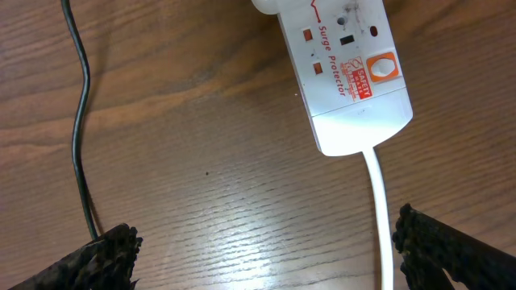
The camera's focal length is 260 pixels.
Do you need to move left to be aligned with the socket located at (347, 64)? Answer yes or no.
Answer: no
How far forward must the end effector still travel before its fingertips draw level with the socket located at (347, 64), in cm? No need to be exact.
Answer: It's 10 cm.
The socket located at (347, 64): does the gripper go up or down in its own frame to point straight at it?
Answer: The gripper should go up.
